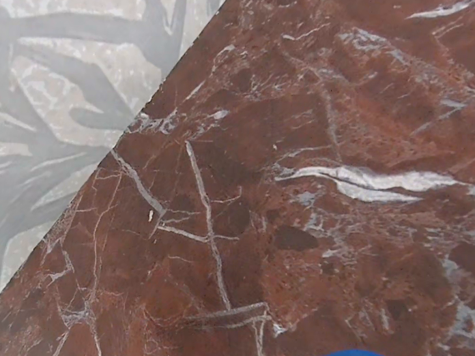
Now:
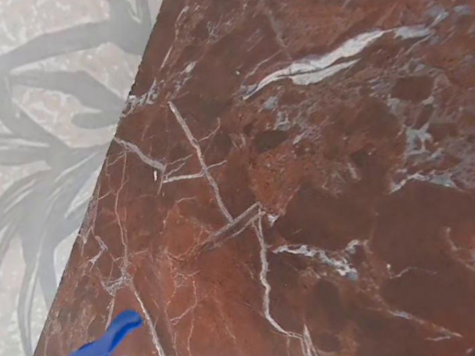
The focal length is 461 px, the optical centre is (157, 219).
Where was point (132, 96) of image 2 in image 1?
[145, 114]
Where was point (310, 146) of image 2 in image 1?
[342, 268]
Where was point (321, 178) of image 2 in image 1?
[346, 310]
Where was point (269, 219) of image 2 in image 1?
[274, 328]
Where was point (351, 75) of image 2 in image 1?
[408, 212]
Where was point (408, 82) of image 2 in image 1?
[472, 251]
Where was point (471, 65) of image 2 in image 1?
out of view
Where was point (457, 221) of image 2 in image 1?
out of view
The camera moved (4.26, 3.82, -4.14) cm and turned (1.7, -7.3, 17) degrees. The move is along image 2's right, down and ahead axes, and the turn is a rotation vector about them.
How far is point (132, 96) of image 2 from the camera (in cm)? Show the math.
In image 1: (145, 114)
Lens distortion: small, but non-square pixels can throw off triangulation
Depth by eye ≈ 46.2 cm
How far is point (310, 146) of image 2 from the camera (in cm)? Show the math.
In image 1: (342, 268)
Lens distortion: small, but non-square pixels can throw off triangulation
Depth by eye ≈ 27.5 cm
